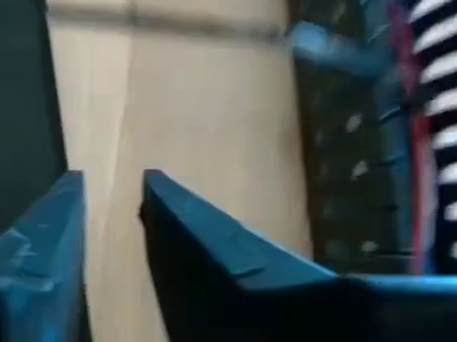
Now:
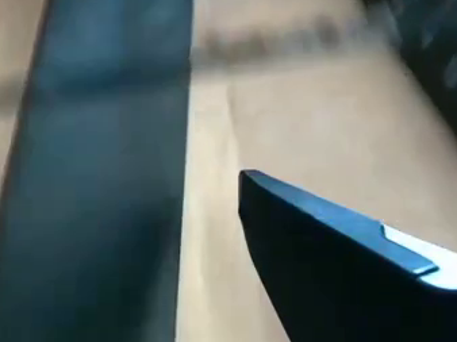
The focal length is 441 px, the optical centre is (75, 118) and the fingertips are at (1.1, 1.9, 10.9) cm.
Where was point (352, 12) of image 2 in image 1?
[279, 16]
